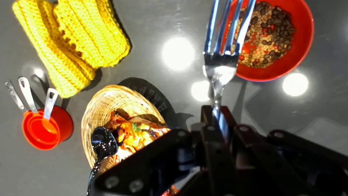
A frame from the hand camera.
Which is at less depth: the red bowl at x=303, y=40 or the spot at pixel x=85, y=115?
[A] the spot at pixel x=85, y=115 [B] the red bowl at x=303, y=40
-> [B] the red bowl at x=303, y=40
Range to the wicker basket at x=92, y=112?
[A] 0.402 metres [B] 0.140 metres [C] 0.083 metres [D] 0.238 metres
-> [A] 0.402 metres
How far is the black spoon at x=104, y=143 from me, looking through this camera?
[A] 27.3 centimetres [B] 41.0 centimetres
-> [B] 41.0 centimetres
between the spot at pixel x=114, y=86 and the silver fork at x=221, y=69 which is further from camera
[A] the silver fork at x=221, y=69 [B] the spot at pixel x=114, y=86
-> [B] the spot at pixel x=114, y=86
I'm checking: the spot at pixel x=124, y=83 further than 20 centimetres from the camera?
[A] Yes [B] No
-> [A] Yes
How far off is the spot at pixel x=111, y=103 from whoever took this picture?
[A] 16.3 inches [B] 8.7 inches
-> [A] 16.3 inches
